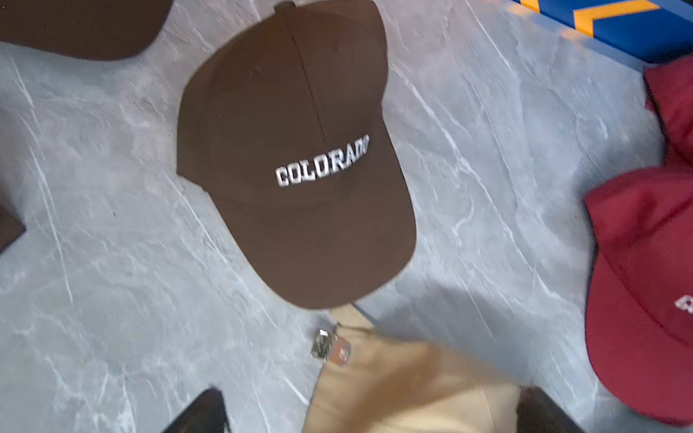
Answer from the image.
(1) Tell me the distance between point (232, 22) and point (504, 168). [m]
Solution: 0.306
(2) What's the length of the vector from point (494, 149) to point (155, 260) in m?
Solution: 0.332
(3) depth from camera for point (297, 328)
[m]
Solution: 0.319
